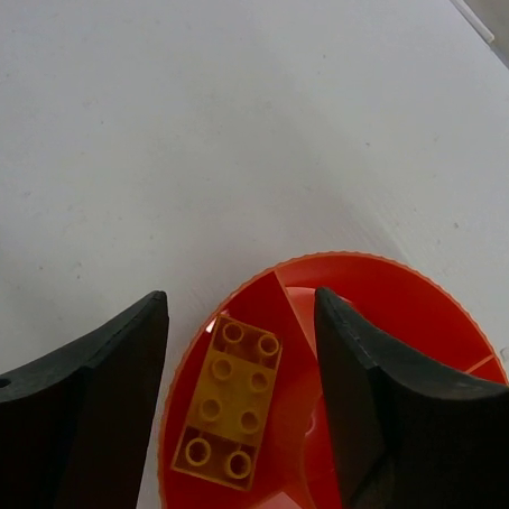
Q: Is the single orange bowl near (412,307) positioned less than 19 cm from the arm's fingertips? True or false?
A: True.
